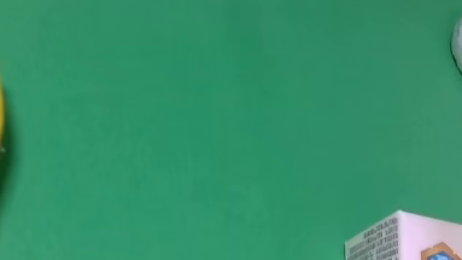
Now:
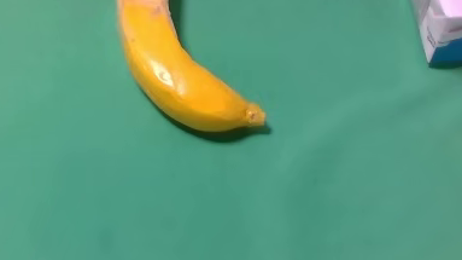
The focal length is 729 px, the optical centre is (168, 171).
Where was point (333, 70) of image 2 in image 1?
out of view
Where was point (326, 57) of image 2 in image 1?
out of view
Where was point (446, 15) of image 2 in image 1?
out of view
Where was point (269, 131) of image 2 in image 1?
out of view
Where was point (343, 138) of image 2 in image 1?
out of view
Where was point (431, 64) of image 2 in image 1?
out of view
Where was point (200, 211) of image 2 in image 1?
out of view
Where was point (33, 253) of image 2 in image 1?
out of view
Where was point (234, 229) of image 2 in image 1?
out of view
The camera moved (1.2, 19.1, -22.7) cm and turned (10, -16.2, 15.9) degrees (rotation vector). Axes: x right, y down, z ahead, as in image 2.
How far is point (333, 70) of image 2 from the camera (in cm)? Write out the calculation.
Match in image 1: out of view, so can't triangulate
Depth by eye: about 43.2 cm
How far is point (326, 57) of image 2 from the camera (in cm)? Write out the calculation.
Match in image 1: out of view, so can't triangulate
Depth by eye: about 43.7 cm
